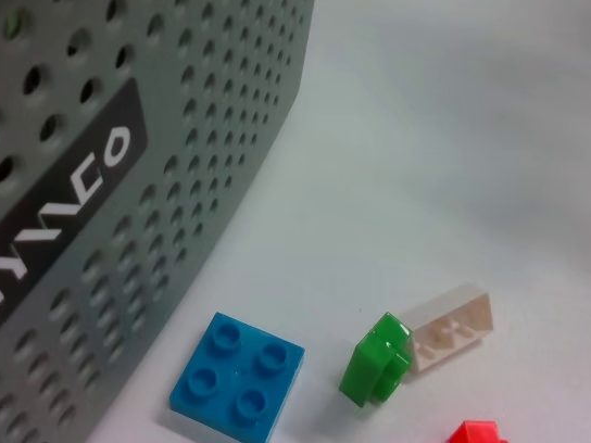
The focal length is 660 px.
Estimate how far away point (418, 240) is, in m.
0.246
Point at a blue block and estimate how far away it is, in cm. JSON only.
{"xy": [238, 371], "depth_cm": 20.0}
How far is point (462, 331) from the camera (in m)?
0.217
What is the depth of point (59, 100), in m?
0.106
